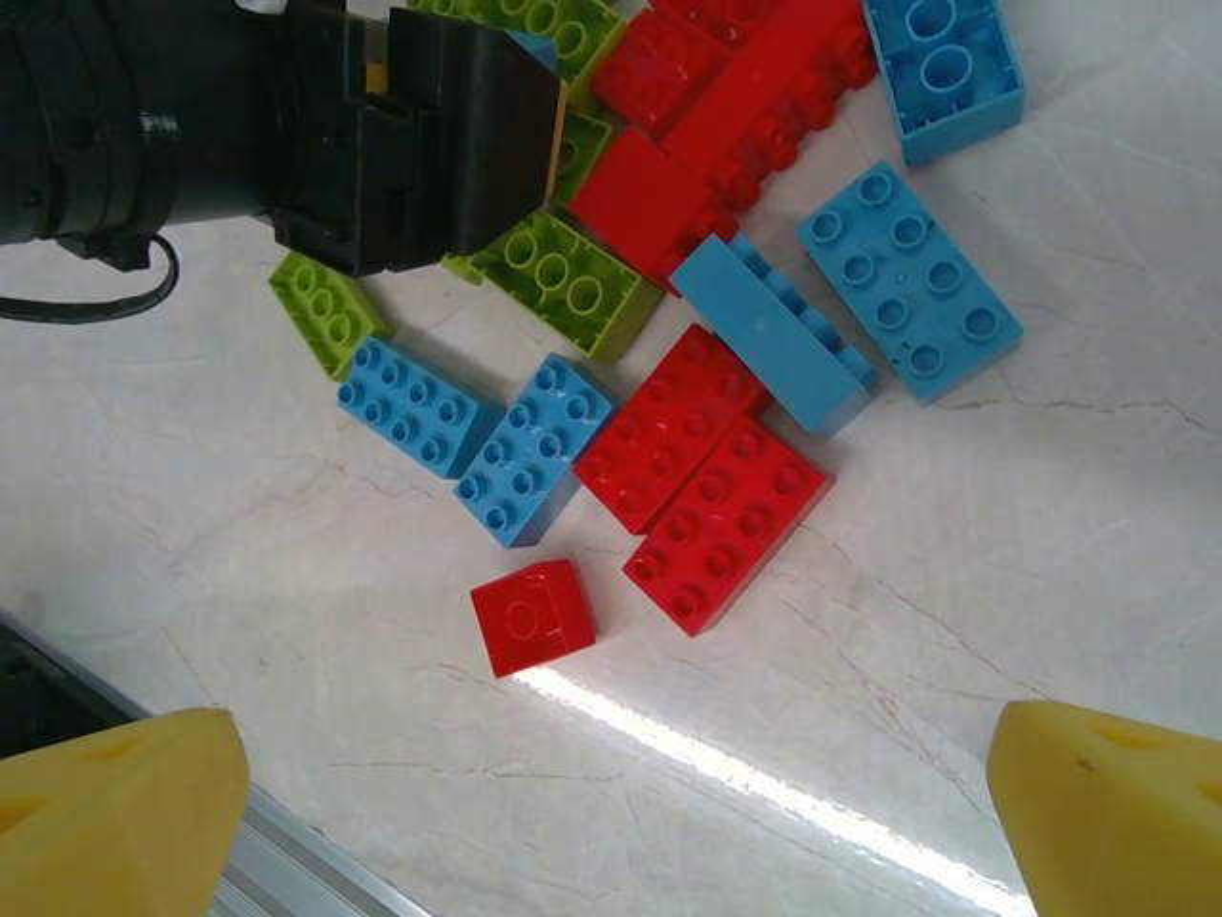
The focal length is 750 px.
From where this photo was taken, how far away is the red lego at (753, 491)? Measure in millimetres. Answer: 223 millimetres
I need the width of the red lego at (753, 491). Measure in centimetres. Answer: 3.3 centimetres
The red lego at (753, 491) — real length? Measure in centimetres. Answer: 6.3 centimetres
